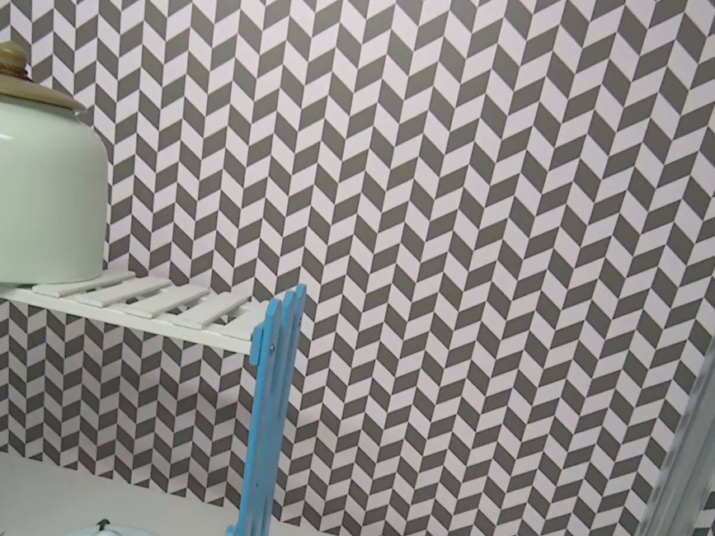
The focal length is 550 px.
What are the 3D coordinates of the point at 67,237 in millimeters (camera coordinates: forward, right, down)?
(332, -184, -19)

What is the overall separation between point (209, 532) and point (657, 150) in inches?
21.70

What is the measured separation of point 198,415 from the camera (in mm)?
607

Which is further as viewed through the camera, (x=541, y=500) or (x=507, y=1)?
(x=541, y=500)

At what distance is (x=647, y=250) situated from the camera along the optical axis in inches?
23.43

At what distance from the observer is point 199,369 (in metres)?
0.60

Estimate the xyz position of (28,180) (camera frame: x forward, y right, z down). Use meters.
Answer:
(0.311, -0.195, -0.050)

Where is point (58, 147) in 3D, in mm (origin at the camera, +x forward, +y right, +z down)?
(325, -183, -70)

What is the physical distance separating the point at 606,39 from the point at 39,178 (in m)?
0.49

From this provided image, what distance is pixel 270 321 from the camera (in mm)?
298

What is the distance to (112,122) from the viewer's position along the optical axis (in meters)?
0.57

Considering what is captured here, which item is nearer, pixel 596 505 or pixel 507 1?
pixel 507 1

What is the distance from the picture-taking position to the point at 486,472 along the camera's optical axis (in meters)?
0.62

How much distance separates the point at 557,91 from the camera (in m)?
0.58

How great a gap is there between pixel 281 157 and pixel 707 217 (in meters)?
0.39

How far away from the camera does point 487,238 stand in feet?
1.94

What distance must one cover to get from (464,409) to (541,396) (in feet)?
0.24

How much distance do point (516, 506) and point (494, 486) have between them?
0.03 meters

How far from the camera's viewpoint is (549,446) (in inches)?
24.16

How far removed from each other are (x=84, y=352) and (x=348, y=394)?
31.2cm
